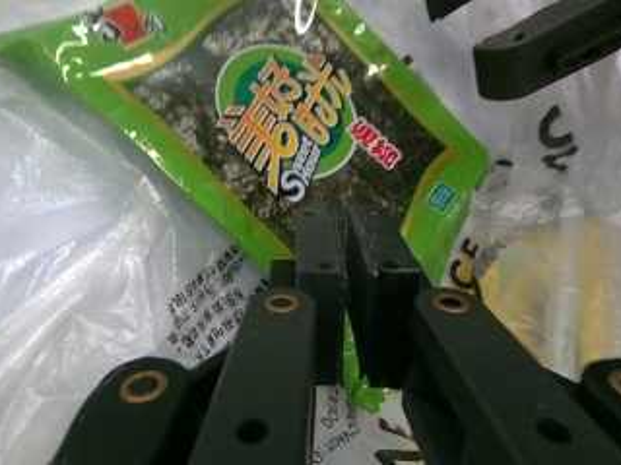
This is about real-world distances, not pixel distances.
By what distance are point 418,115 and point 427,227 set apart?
0.047m

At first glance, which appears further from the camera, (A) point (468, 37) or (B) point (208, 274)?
(A) point (468, 37)

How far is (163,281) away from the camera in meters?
0.112

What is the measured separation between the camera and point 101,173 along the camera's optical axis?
12.5 cm

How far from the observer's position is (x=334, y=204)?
0.443 ft

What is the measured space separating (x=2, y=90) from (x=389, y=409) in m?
0.153

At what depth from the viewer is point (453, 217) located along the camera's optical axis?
6.06 inches

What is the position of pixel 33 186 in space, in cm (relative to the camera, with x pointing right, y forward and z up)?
(-7.8, 11.6, 1.3)

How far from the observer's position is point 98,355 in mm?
102

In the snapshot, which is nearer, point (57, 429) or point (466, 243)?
point (57, 429)

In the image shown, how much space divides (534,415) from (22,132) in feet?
0.457

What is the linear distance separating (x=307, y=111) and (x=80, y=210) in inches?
3.06

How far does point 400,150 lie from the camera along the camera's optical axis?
0.155m

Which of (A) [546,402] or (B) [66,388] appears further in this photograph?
(B) [66,388]

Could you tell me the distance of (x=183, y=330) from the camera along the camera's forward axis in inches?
4.32

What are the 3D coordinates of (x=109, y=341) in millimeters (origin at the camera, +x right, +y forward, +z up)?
(-50, 104, -27)

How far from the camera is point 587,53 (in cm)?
12.6

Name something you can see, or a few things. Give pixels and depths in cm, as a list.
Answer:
- green foil seaweed packet [284, 124]: 13.7 cm
